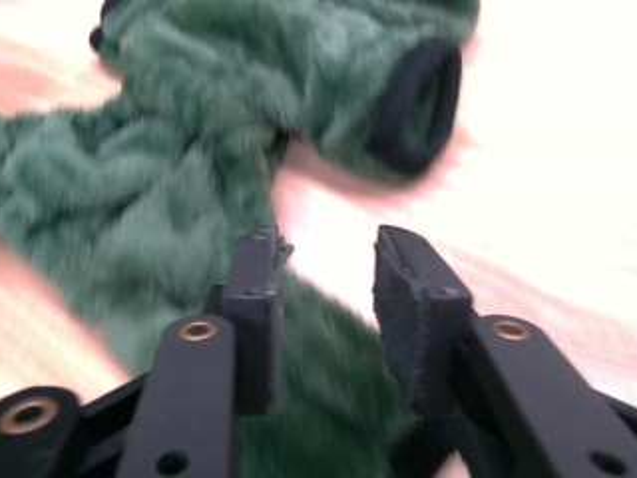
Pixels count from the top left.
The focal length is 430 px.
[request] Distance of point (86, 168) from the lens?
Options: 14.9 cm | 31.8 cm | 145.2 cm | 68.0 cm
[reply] 14.9 cm
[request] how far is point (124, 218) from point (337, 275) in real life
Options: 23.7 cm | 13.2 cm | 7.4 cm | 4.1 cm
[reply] 7.4 cm
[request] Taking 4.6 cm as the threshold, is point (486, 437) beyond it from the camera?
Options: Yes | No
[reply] Yes
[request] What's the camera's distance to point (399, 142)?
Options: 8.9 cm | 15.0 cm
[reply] 15.0 cm
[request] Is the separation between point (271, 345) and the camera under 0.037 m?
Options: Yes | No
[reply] No
